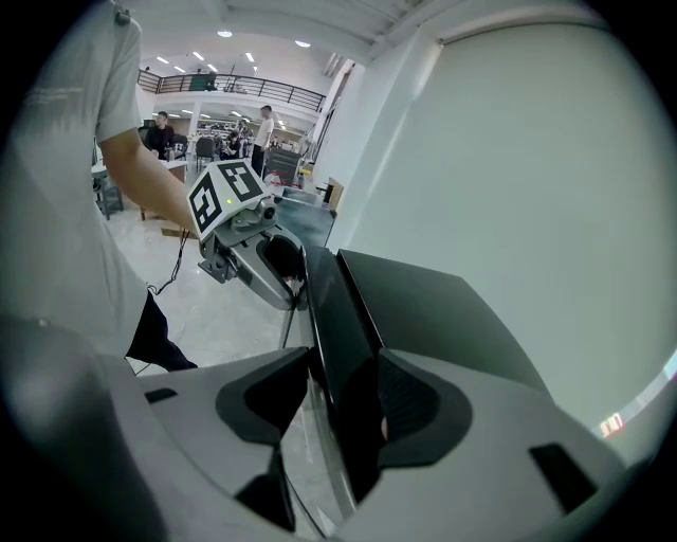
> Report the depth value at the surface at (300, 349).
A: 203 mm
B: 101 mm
B
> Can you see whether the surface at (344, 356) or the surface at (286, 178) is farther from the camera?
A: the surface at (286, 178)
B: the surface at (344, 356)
A
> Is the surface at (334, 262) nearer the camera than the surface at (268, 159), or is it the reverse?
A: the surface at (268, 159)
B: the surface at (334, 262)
B
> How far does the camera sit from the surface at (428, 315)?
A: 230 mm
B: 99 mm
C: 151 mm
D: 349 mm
C
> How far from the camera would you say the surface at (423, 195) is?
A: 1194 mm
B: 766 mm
B
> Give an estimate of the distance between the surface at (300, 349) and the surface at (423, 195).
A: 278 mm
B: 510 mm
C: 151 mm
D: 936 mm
D
